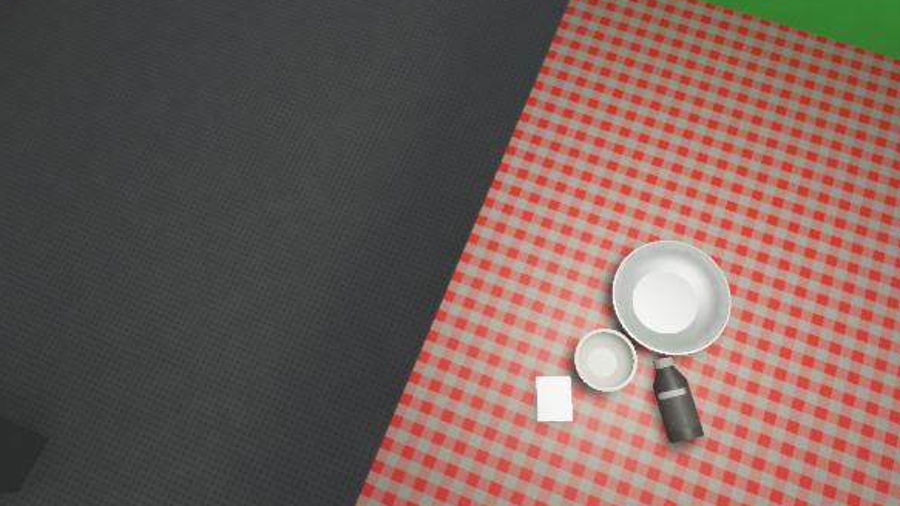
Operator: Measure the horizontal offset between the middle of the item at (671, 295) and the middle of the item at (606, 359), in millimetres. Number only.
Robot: 143
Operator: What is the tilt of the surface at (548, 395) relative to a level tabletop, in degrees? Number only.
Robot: 0
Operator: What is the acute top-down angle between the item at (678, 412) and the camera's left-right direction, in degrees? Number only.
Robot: 79
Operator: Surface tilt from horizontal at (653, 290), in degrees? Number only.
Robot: 0
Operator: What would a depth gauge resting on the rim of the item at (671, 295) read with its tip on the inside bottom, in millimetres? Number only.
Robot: 40
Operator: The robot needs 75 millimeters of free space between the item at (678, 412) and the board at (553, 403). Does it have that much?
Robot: Yes.
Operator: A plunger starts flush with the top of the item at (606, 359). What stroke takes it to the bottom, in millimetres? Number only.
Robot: 33
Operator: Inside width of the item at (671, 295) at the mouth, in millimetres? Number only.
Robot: 177
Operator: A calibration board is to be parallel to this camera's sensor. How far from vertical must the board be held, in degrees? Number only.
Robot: 72
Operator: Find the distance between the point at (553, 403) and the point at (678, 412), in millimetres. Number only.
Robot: 183
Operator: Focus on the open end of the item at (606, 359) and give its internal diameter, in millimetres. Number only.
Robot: 85
